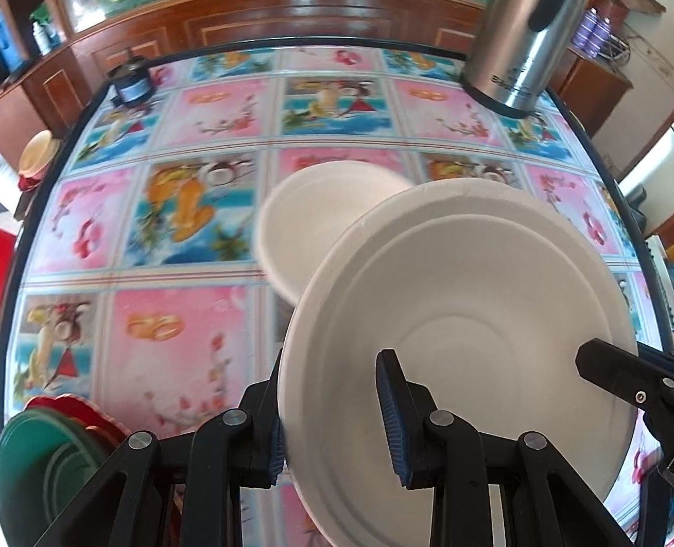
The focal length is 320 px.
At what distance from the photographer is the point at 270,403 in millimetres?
85

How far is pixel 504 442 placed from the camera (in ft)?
0.23

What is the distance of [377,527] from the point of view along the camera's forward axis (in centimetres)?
8.2

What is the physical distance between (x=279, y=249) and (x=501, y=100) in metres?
0.36

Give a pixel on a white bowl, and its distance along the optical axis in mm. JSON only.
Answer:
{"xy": [318, 214], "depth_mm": 246}

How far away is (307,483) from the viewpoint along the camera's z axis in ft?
0.26

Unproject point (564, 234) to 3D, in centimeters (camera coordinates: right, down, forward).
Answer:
(9.8, -1.8, 11.1)

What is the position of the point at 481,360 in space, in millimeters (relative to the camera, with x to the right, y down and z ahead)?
(71, 42, 141)

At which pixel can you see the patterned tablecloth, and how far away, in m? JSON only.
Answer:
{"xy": [175, 337], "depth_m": 0.215}

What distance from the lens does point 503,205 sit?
0.374 feet

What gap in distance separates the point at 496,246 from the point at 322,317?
8.4cm

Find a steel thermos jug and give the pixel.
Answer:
(525, 34)

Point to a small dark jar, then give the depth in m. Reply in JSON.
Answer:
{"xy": [133, 85], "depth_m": 0.305}

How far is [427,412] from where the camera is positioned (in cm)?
8.1

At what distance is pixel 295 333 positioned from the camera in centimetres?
9.2

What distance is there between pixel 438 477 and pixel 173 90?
0.49 m

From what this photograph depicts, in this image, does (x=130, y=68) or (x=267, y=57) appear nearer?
(x=130, y=68)

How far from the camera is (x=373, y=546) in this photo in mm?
73

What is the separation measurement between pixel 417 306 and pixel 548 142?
39.6cm

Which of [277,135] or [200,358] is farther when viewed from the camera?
[277,135]

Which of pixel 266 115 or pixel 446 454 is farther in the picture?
pixel 266 115
